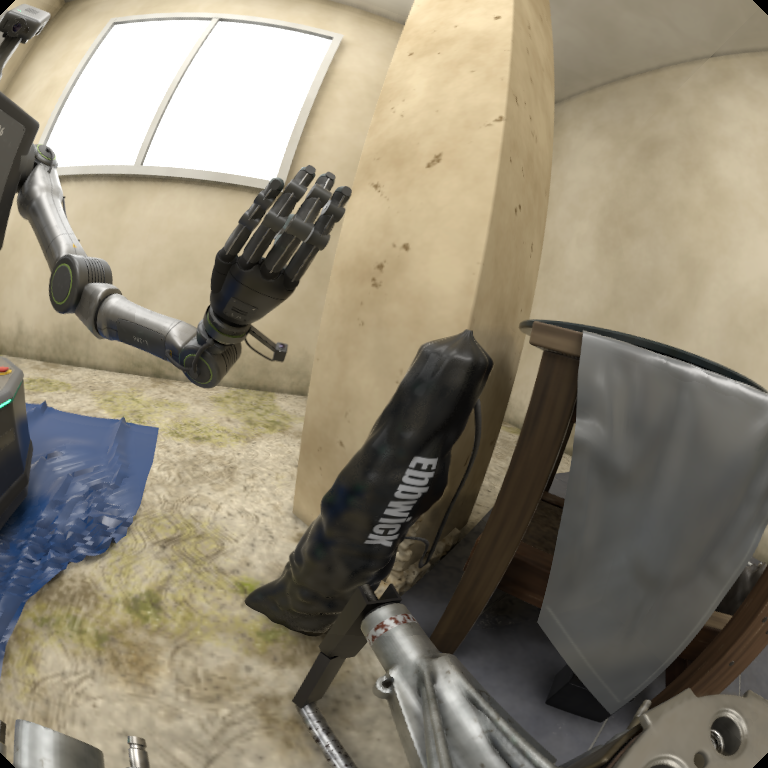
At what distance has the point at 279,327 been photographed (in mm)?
1523

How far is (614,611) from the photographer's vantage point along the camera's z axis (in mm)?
213

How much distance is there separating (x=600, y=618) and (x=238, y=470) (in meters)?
0.855

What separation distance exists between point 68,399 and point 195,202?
3.463 feet

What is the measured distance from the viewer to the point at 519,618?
449 millimetres

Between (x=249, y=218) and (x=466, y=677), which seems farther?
(x=249, y=218)

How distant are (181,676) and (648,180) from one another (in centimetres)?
243.8

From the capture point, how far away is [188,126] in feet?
3.375

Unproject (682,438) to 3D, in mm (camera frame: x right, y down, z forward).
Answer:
(264, 48, 194)

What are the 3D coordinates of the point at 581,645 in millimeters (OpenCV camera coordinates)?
(222, 294, 226)

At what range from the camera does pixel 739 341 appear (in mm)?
736

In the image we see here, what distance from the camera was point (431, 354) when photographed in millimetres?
337

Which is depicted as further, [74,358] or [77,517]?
[74,358]

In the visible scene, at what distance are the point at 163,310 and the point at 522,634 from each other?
1.765 metres

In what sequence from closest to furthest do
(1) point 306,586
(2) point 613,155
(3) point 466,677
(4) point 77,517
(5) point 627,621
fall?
(3) point 466,677 < (5) point 627,621 < (1) point 306,586 < (4) point 77,517 < (2) point 613,155

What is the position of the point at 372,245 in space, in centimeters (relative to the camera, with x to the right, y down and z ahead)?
(-2.0, -24.0, 52.1)

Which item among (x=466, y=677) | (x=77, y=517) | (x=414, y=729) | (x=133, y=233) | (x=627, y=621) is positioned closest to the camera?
(x=414, y=729)

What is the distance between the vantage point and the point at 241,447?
933mm

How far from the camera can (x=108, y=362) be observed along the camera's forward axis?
120.7cm

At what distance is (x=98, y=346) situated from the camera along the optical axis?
116.5cm

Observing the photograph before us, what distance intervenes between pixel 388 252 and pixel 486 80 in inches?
15.11

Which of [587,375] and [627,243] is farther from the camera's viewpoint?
[627,243]

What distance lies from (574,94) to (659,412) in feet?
9.130
